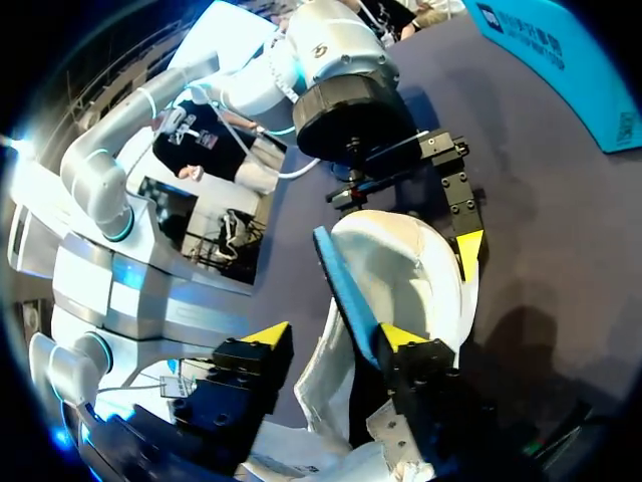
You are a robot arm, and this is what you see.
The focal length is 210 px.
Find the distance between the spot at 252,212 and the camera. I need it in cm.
283.4 centimeters
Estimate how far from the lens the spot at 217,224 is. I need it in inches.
95.3 inches
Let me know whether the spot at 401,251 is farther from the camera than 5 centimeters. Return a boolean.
True
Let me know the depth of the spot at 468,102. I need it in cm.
19.0 centimeters
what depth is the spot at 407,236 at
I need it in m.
0.104 meters
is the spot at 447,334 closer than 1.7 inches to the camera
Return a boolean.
False
